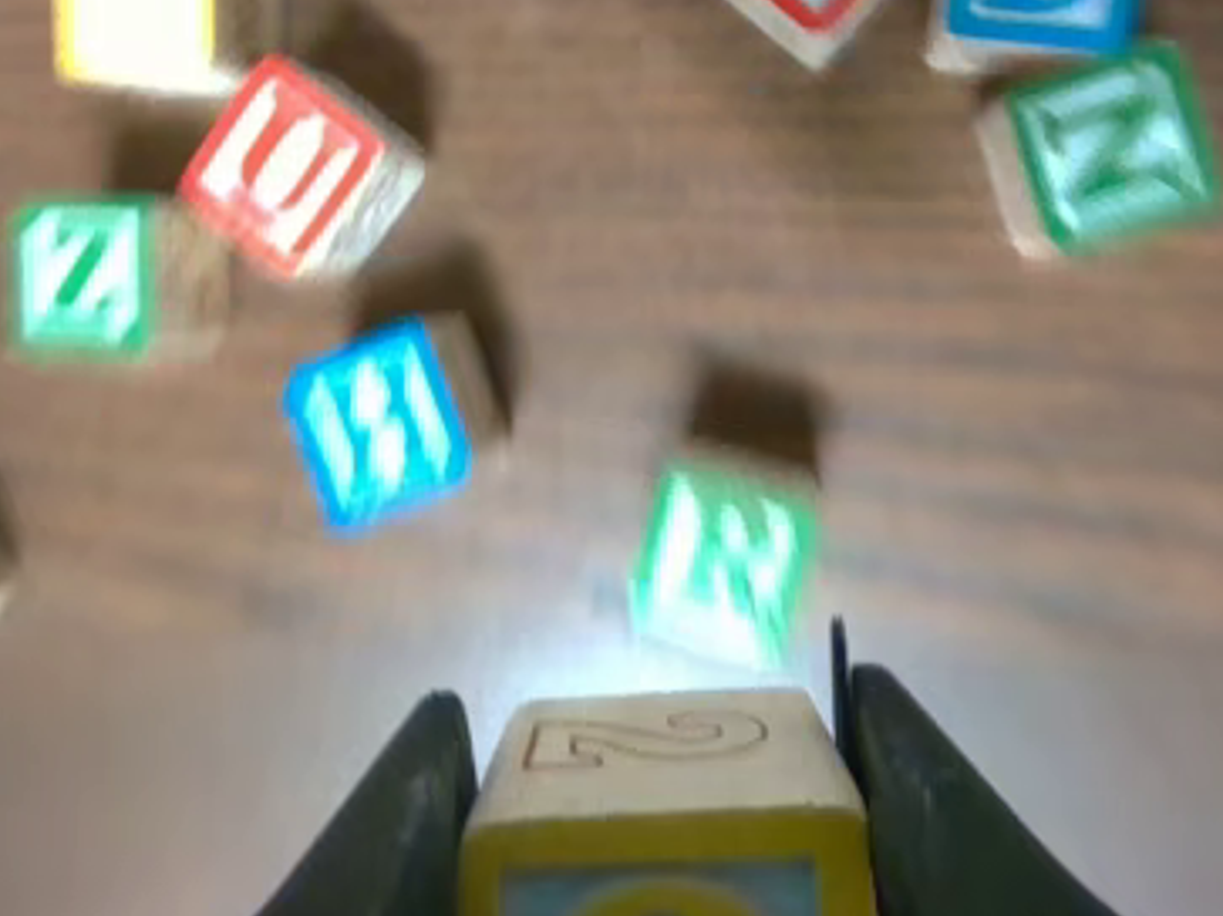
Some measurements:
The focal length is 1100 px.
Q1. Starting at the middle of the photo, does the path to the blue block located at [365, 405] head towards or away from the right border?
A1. Away from

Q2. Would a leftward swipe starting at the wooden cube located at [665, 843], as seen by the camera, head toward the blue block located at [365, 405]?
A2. Yes

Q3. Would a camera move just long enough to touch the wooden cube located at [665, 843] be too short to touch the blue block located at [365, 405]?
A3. Yes

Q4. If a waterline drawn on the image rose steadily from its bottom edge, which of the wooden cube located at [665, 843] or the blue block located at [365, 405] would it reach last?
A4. The blue block

